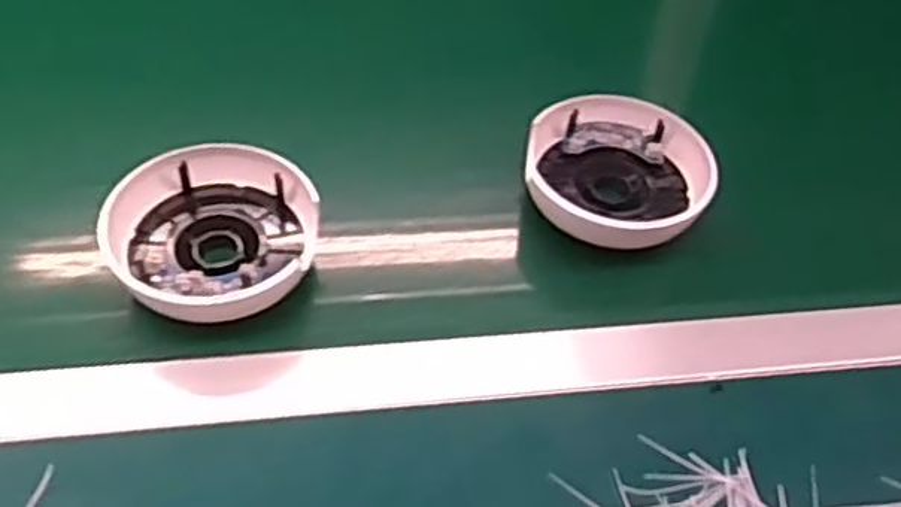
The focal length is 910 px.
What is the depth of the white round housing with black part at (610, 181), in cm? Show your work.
Opposite edges: (523, 171), (719, 171)
Real span ~ 12.2 cm
Span in pixels = 719 - 523 = 196 px
Distance from the camera = focal length * real span / span in pixels = 910 * 12.2 / 196 = 56.6 cm
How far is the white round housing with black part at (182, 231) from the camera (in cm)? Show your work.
Opposite edges: (96, 233), (319, 233)
Real span ~ 12.5 cm
Span in pixels = 319 - 96 = 223 px
Distance from the camera = focal length * real span / span in pixels = 910 * 12.5 / 223 = 51.0 cm
